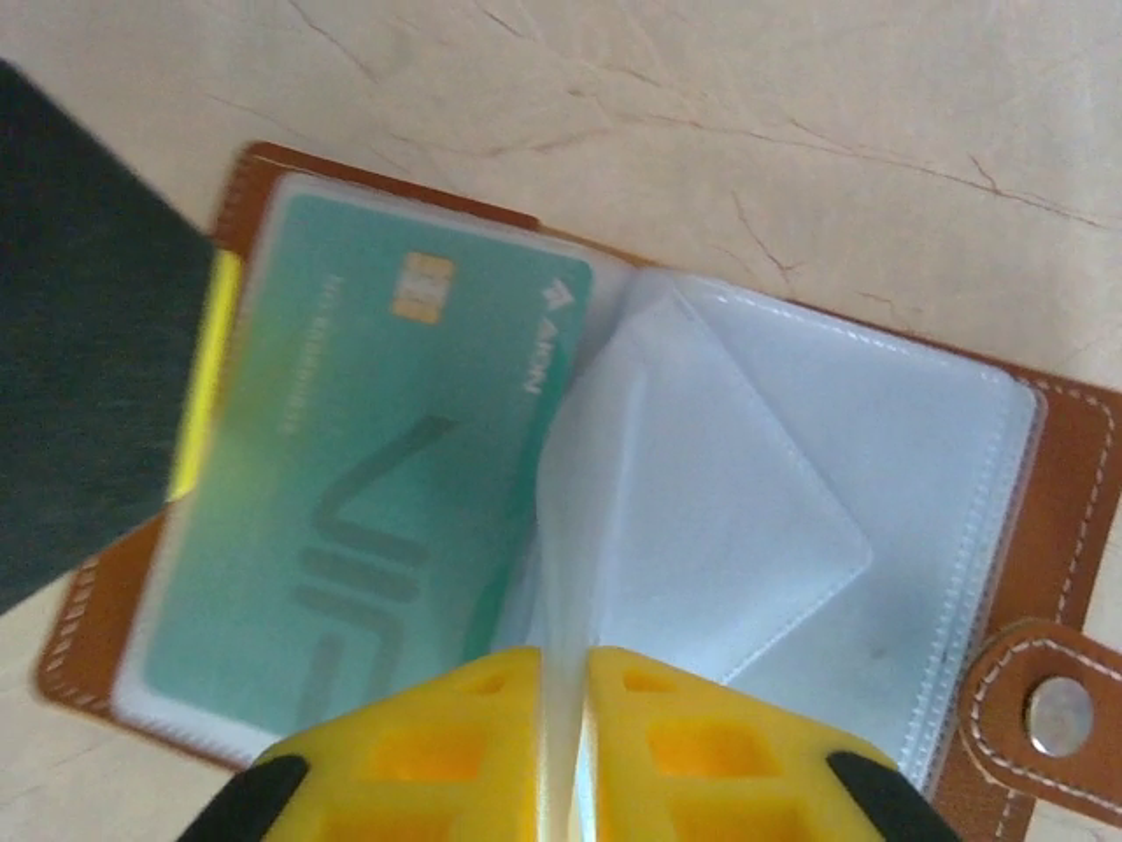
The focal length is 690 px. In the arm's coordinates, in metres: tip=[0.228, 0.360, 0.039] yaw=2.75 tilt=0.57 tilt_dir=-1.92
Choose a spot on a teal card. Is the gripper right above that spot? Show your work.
Teal card: at (351, 509)
Going straight down, the gripper lands at: (565, 665)
Error right in the picture ≈ -0.035 m
Error up in the picture ≈ 0.024 m
Picture right, in the arm's axes = (cos(yaw), sin(yaw)) = (cos(2.75), sin(2.75)) = (-0.924, 0.382)
Picture up, in the arm's axes = (-sin(yaw), cos(yaw)) = (-0.382, -0.924)
Move = error right × picture right + error up × picture up = -0.035 × (-0.924, 0.382) + 0.024 × (-0.382, -0.924) = (0.023, -0.036) m
Target = tip + move = (0.228, 0.360) + (0.023, -0.036) = (0.251, 0.324) m
Length of the move = √(0.023² + (-0.036)²) = 0.043 m
Lined up (within 0.02 m)? 0.043 ≥ 0.02, so no
